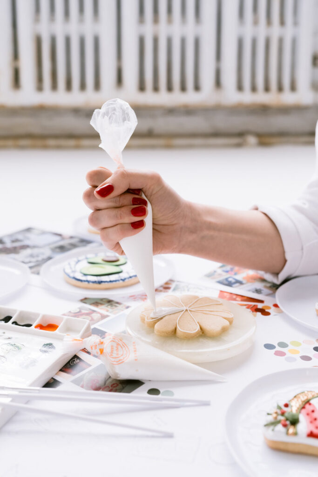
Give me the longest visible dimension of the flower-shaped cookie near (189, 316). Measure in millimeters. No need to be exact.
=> 96
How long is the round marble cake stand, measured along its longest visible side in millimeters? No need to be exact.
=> 127
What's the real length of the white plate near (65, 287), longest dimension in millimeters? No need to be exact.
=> 169
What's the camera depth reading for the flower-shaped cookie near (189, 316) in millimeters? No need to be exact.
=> 784
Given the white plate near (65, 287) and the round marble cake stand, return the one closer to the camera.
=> round marble cake stand
